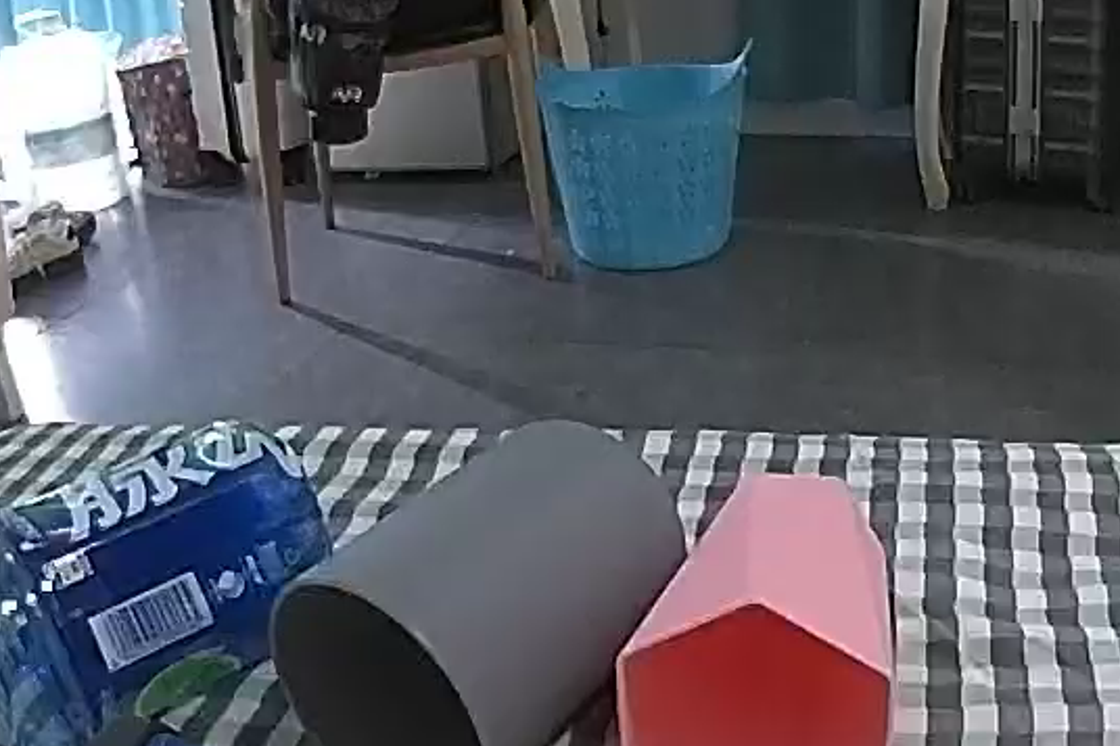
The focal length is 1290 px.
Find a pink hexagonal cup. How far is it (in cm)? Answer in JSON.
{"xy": [757, 671], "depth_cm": 28.1}
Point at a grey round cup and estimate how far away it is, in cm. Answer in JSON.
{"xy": [456, 634], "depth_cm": 29.2}
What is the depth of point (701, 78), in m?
2.145
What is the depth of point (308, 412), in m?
1.703
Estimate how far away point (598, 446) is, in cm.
35.9
